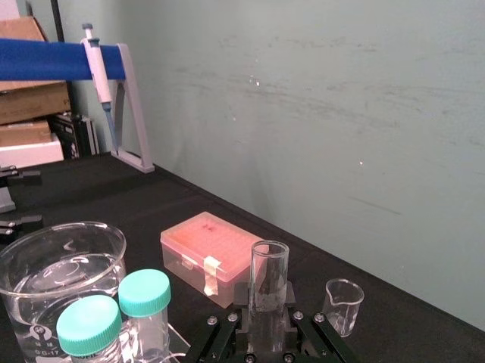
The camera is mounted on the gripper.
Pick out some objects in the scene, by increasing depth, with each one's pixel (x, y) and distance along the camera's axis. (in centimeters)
1. bottle with teal cap: [88, 330]; 16.9 cm
2. bottle with teal cap: [144, 295]; 19.4 cm
3. small glass beaker: [47, 270]; 25.1 cm
4. small glass beaker: [343, 298]; 33.4 cm
5. pink pipette tip box: [209, 252]; 35.4 cm
6. white pipette: [97, 66]; 57.3 cm
7. pipette stand: [129, 86]; 64.6 cm
8. cardboard box: [20, 100]; 147.4 cm
9. cardboard box: [38, 153]; 147.7 cm
10. cardboard box: [32, 131]; 148.0 cm

